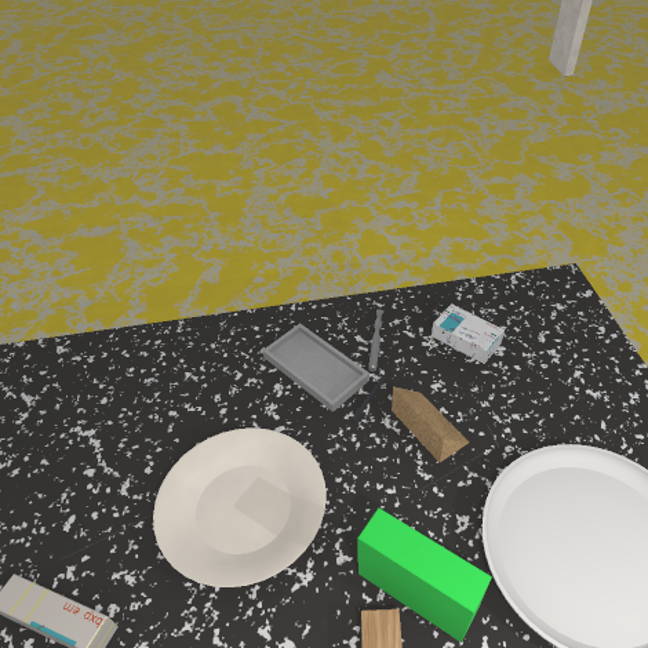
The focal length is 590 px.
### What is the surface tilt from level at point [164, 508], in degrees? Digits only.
26

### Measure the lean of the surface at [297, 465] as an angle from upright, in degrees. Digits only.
63

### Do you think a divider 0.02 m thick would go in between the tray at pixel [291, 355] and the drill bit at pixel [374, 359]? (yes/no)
No

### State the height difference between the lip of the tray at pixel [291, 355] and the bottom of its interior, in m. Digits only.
0.01

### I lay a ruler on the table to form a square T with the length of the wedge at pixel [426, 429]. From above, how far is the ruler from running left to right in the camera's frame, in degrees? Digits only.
30

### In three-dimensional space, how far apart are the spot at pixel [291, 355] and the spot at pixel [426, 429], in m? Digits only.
0.21

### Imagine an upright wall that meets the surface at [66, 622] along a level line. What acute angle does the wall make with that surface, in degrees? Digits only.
90

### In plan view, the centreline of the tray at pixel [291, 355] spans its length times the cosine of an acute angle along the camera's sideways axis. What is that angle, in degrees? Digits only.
45

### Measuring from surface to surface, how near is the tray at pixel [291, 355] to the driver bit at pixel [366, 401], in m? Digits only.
0.01

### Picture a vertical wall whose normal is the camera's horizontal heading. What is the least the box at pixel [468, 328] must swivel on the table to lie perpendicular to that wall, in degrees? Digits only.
47

